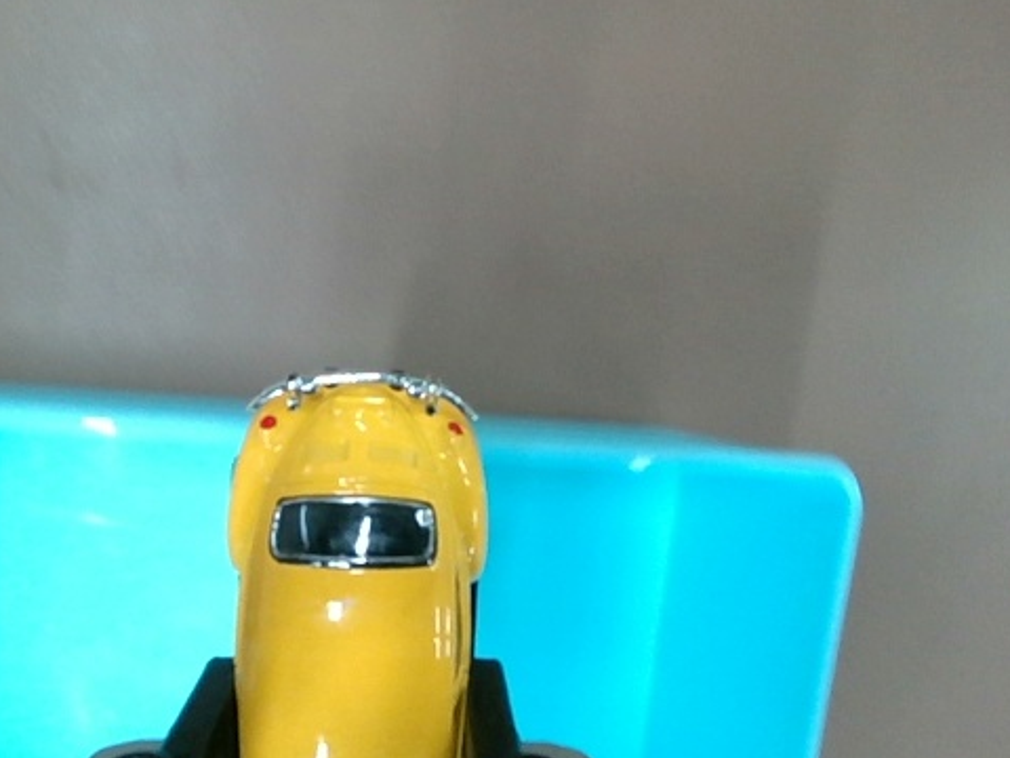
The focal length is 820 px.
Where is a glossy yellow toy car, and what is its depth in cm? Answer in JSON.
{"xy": [358, 502], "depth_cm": 13.9}
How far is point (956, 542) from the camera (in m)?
0.38
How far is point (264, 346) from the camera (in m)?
0.32
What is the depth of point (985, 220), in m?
0.36
